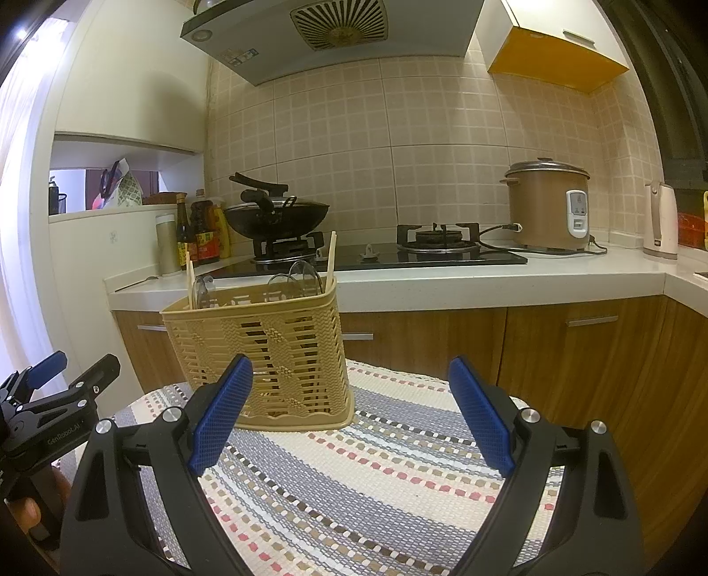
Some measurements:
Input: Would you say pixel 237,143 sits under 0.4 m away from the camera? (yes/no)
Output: No.
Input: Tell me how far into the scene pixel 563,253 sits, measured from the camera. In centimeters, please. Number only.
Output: 51.5
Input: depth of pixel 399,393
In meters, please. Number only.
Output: 0.301
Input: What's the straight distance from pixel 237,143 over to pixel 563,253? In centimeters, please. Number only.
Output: 122.8
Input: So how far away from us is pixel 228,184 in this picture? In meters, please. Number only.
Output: 1.029
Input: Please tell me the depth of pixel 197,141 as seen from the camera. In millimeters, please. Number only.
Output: 940
